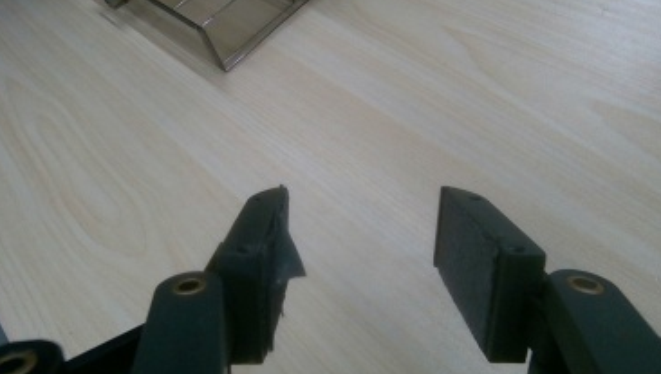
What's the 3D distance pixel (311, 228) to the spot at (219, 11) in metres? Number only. 0.127
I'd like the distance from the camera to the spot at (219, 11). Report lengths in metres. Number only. 0.208
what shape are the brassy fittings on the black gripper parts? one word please round
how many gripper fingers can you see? two fingers
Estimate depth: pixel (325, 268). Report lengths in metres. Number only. 0.164
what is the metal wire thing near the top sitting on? it's sitting on a light wood-grain surface.
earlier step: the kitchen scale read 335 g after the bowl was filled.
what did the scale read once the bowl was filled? the scale read 335 g.
